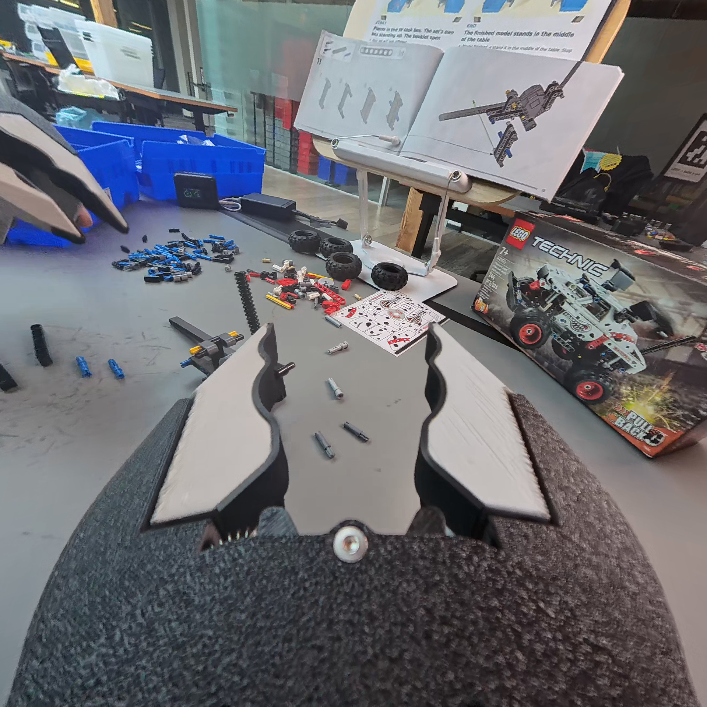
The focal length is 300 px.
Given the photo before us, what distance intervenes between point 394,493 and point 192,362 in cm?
19.2

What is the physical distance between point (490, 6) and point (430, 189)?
196mm

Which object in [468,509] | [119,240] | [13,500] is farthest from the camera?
[119,240]

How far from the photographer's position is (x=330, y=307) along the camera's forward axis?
0.380 meters

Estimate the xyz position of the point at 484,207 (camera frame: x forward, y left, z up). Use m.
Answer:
(1.449, -0.638, 0.712)

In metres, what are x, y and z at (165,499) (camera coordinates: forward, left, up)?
(0.062, 0.039, -0.031)

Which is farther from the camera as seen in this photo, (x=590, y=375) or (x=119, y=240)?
(x=119, y=240)

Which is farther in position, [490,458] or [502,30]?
[502,30]

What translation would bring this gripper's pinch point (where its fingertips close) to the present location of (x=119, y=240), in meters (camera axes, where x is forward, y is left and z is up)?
(0.287, 0.346, 0.153)

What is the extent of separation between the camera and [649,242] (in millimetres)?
1429

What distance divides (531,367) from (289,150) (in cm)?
560.8

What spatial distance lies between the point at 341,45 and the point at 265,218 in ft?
1.019

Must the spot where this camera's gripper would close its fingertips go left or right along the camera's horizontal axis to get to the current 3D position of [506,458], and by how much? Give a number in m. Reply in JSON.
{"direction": "right", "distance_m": 0.037}

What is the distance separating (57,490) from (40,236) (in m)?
0.382

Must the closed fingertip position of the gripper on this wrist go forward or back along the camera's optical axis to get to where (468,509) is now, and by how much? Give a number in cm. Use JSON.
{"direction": "back", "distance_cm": 8.8}

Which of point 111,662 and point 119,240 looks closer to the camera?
point 111,662

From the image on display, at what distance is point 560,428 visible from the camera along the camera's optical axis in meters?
0.283

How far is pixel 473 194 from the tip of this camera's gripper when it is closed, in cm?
30.9

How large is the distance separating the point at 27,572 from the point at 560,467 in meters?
0.235

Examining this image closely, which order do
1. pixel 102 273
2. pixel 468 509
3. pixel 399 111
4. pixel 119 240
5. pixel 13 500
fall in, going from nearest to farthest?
pixel 468 509 → pixel 13 500 → pixel 102 273 → pixel 399 111 → pixel 119 240

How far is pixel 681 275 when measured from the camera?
238 millimetres

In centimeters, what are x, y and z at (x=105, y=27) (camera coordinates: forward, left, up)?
(290.2, 243.0, 319.3)

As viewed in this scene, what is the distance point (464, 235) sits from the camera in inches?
141.37

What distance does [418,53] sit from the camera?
0.372 m

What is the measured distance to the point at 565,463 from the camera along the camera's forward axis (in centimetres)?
7.0

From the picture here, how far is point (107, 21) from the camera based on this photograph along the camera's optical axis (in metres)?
3.715

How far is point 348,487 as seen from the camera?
204mm
